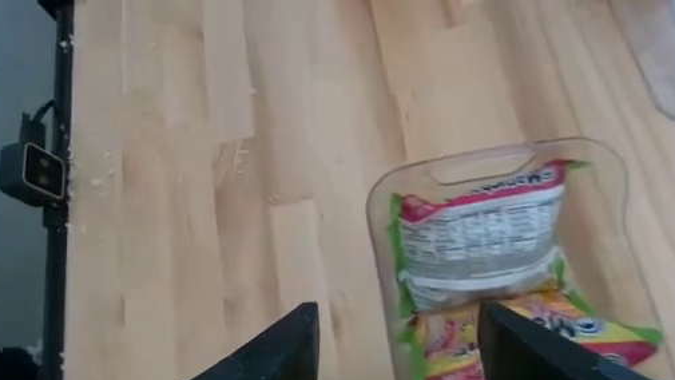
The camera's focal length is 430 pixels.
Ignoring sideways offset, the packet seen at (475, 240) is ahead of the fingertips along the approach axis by 19.1 cm.
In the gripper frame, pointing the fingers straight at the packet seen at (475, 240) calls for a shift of 6.7 cm to the right and 4.9 cm down.
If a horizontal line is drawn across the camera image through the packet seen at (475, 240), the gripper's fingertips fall below it.
